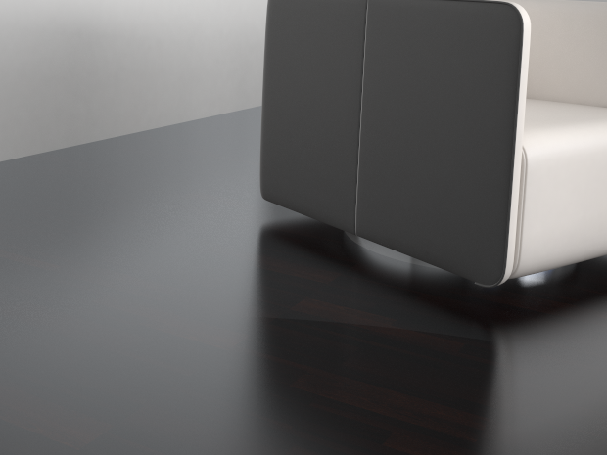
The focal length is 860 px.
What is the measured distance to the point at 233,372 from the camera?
61.9 inches

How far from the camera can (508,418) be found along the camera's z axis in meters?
1.49

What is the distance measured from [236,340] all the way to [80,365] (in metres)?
0.30

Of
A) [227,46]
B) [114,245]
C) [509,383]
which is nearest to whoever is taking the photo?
[509,383]

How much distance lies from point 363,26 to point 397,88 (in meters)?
0.19

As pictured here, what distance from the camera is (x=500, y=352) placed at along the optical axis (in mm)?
1728

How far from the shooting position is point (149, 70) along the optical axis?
3.69 m

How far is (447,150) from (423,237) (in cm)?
22

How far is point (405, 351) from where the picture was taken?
1.70 meters

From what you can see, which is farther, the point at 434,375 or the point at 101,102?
the point at 101,102

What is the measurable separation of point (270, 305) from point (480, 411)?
0.54 meters

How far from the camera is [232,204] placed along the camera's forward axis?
264 cm

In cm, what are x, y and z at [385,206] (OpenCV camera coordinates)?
(20, -5, 212)

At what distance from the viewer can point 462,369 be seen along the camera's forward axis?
64.8 inches

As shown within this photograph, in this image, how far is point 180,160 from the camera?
10.5ft

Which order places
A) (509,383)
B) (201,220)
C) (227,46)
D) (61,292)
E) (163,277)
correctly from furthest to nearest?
(227,46) → (201,220) → (163,277) → (61,292) → (509,383)

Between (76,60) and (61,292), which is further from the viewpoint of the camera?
(76,60)

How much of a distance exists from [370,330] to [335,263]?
0.40 metres

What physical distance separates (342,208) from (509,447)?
0.95 metres

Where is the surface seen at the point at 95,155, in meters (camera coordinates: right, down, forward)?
(-0.78, -0.27, 3.21)

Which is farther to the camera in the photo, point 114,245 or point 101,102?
point 101,102

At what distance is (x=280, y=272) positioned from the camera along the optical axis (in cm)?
208

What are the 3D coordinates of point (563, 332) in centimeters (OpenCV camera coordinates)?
(52, 20, 185)
